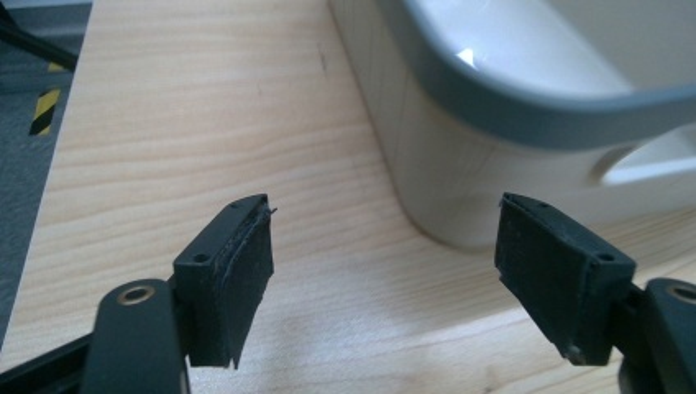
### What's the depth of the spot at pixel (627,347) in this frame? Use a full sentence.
The range from the camera to the spot at pixel (627,347) is 6.6 cm.

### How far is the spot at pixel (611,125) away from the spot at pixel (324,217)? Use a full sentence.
Measured in 3D, the distance from the spot at pixel (611,125) to the spot at pixel (324,217) is 12.0 cm.

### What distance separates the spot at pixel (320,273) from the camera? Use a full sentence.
As far as I can tell, the spot at pixel (320,273) is 16.1 cm from the camera.

